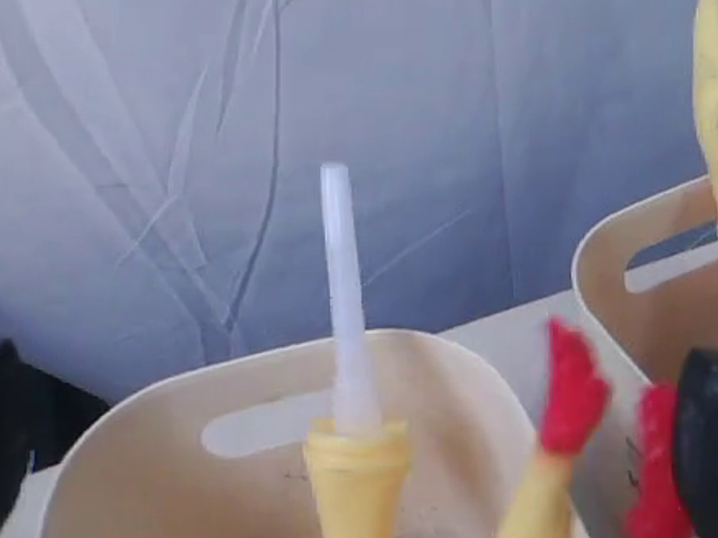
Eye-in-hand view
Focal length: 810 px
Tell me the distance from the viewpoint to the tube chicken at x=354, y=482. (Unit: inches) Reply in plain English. In this image, the depth of the tube chicken at x=354, y=482 is roughly 12.9 in.
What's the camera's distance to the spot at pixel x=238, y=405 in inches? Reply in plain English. Seen from the camera, the spot at pixel x=238, y=405 lies at a depth of 13.7 in.
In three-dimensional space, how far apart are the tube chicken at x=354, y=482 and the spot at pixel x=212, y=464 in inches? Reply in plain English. The direct distance between the tube chicken at x=354, y=482 and the spot at pixel x=212, y=464 works out to 2.8 in.
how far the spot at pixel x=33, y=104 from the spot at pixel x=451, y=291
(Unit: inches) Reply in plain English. The real-world distance between the spot at pixel x=33, y=104 and the spot at pixel x=451, y=291 is approximately 14.8 in.
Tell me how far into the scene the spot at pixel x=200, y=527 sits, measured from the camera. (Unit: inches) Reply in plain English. The spot at pixel x=200, y=527 appears at a camera distance of 14.9 in.
